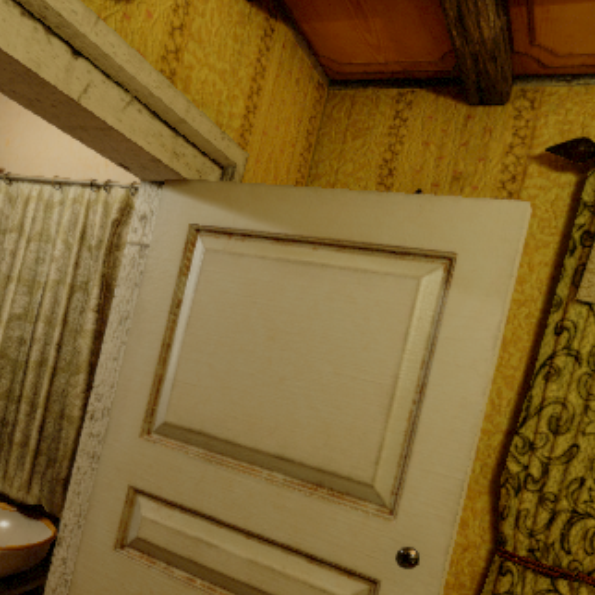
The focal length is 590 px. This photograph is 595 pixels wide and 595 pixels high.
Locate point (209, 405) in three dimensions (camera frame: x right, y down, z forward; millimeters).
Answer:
(-265, 327, 1723)

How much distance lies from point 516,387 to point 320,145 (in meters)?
1.36

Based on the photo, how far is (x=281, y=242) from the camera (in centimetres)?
177

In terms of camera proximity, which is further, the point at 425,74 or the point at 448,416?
the point at 425,74

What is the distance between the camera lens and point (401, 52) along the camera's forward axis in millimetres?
2494

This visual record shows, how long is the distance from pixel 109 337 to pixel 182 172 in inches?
23.3

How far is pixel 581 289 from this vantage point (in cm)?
204

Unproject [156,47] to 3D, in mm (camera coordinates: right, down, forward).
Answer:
(-412, -705, 1775)

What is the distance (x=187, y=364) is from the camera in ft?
5.86

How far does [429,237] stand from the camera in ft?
5.17

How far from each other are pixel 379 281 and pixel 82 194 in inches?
84.5

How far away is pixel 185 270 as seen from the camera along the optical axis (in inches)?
74.1

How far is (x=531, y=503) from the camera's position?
1.99m

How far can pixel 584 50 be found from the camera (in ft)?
7.38

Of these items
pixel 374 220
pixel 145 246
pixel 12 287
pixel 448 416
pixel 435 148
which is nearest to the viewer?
pixel 448 416

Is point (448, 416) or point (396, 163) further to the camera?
point (396, 163)

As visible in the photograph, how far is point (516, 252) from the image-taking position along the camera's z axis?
1481mm

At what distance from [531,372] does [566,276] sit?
1.18 ft

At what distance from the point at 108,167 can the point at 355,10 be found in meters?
1.62

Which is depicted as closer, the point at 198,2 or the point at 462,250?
the point at 462,250

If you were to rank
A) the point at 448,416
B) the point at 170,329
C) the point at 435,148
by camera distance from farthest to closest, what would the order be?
the point at 435,148, the point at 170,329, the point at 448,416

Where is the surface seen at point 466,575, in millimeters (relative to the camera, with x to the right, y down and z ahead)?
(624, 1036, 2123)

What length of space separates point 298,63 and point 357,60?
257 mm
